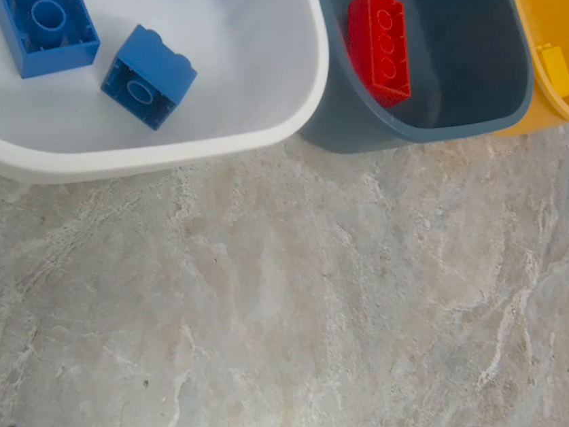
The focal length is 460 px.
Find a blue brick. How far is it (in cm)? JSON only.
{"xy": [151, 73], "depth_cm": 19.4}
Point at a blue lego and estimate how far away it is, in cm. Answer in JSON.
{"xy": [47, 28], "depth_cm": 18.7}
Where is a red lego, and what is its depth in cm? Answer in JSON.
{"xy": [378, 31], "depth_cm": 28.9}
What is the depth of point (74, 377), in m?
0.19
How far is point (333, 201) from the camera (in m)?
0.27
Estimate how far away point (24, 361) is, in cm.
18.0
